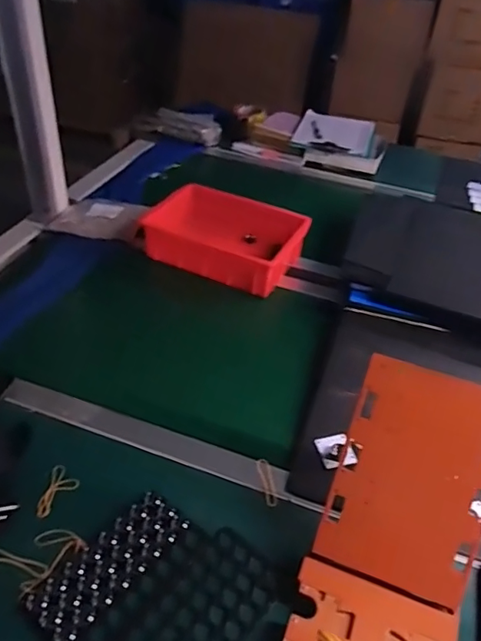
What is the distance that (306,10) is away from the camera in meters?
2.466

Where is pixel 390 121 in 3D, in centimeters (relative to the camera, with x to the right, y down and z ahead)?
(70.7, -93.6, 250.7)

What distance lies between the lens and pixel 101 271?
1060mm

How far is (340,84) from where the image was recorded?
252.4 centimetres

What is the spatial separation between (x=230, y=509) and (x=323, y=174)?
99.4 centimetres

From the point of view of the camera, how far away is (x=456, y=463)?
1.824ft

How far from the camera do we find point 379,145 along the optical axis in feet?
4.855

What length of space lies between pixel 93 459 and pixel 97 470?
16 millimetres

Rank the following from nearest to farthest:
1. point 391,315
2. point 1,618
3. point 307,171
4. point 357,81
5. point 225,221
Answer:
point 1,618
point 391,315
point 225,221
point 307,171
point 357,81

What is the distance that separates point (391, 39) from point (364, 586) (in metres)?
2.385

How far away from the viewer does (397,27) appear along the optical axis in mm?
2301

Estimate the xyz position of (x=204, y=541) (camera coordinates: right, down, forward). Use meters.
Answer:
(-0.042, 0.262, 0.629)

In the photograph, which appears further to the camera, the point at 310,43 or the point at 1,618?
the point at 310,43

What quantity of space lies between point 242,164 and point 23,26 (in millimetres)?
642

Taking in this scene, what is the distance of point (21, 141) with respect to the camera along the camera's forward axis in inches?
41.09

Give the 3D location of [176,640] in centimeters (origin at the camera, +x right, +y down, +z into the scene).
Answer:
(-6.7, 33.2, 55.1)

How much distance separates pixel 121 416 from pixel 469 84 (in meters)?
2.249

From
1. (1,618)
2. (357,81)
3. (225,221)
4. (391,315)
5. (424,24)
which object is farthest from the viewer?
(357,81)

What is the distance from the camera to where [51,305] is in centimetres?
98.8

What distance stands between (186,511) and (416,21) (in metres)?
2.345

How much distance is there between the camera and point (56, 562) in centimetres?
59.8

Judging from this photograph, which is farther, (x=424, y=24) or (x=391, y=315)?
(x=424, y=24)

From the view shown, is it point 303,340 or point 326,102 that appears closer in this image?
point 303,340
